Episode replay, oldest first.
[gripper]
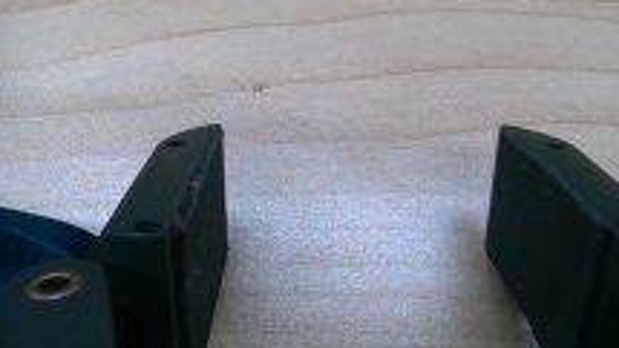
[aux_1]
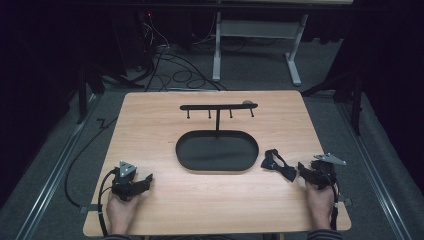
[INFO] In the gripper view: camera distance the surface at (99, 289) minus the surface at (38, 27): -6.6 cm.
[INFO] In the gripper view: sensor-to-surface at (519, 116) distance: 12.4 cm.
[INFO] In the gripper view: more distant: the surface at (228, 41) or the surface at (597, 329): The surface at (228, 41).
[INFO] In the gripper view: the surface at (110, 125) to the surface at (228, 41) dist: 3.0 cm.
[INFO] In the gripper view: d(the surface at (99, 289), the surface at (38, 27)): 8.7 cm.
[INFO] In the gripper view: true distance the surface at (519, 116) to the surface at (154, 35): 7.7 cm.
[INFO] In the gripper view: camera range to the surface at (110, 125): 12.1 cm.
